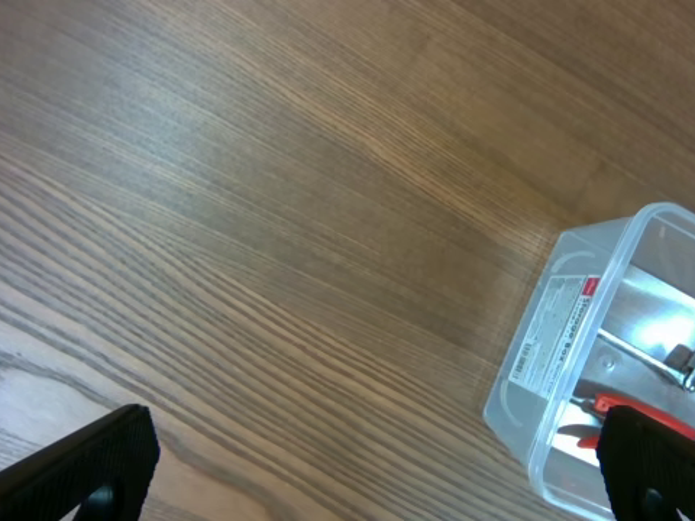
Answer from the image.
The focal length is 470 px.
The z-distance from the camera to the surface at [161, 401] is 31.8 centimetres.
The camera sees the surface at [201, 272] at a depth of 32.0 centimetres.
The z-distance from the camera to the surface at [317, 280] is 32.9 centimetres.
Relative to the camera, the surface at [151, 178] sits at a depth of 31.5 centimetres.
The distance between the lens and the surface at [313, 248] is 32.8 centimetres.
